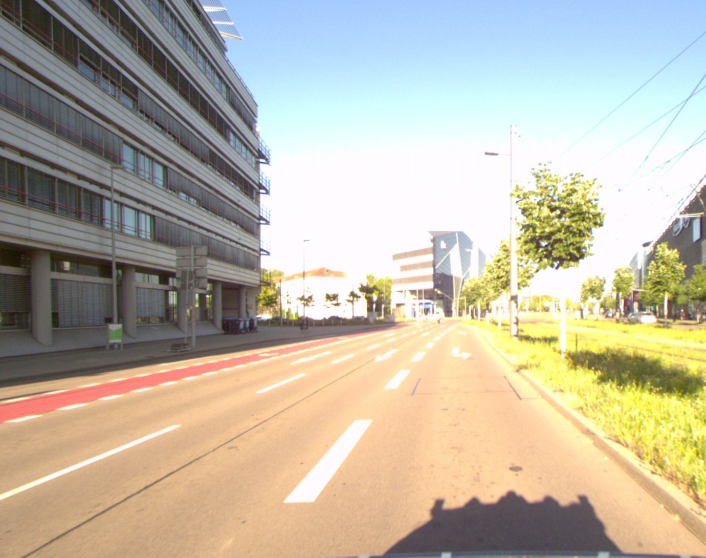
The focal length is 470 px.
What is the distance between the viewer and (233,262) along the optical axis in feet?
136

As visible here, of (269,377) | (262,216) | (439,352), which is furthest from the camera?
(262,216)

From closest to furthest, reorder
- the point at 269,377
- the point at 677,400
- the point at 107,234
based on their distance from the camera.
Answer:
the point at 677,400, the point at 269,377, the point at 107,234

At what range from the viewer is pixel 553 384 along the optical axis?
8.69 metres

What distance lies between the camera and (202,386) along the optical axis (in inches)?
505

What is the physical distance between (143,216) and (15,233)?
992 centimetres

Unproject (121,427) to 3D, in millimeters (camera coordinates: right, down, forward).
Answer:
(-3627, 2461, 8394)

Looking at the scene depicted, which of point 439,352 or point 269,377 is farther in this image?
point 439,352

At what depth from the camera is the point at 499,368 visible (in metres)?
12.6

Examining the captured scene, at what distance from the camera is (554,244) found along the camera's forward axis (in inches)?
451

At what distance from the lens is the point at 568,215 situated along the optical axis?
11326 millimetres

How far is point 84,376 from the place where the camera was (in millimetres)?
17141

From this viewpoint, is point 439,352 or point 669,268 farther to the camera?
point 669,268

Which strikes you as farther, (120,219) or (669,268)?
(669,268)

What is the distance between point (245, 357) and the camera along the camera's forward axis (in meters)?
21.6

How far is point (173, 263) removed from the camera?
31275mm

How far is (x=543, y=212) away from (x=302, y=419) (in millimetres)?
8067

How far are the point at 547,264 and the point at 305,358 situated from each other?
1068 centimetres

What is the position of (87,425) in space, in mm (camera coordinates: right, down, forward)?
(-4279, 2500, 8742)

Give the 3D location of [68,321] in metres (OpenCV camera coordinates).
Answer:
(-12.31, 2.05, 24.05)

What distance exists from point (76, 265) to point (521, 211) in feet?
69.9

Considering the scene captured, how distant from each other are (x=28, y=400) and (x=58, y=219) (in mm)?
11827

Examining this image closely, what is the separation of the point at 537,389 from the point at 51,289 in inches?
859
